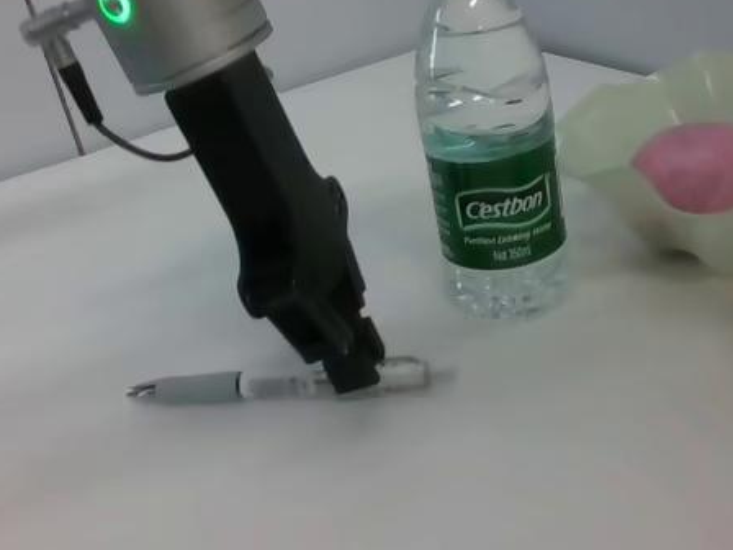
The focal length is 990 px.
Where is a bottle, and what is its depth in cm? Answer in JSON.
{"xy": [483, 95], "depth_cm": 41.9}
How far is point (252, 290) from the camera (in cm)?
36.6
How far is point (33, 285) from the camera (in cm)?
60.3
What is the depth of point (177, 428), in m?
0.435
